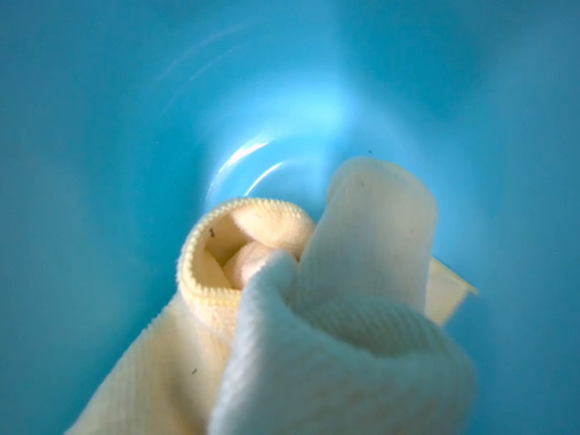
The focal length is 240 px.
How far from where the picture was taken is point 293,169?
0.134 meters

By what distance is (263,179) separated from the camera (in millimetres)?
134

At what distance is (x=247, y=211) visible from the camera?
0.329ft

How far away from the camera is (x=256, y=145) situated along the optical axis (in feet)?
0.419

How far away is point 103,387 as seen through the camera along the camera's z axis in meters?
0.072

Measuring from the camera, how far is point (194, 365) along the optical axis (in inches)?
3.03

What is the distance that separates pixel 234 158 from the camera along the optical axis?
12.8 centimetres

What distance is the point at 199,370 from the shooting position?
77mm
